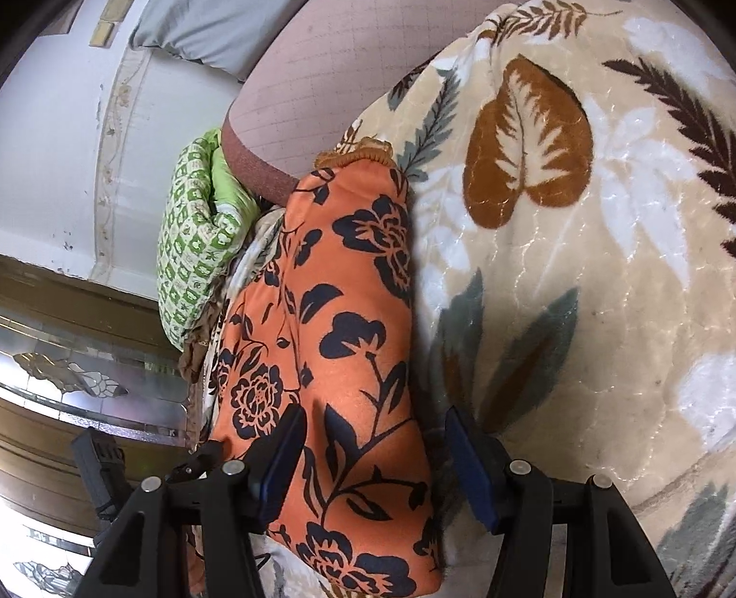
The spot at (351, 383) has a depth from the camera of 123 millimetres.
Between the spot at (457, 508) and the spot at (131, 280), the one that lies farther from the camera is the spot at (131, 280).
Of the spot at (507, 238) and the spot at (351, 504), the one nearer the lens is the spot at (351, 504).
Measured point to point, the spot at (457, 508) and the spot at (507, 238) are 143 millimetres apart.
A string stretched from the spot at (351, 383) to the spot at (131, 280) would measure 1346 millimetres.
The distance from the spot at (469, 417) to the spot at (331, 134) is 443 millimetres.
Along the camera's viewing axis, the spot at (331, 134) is 409 millimetres out.
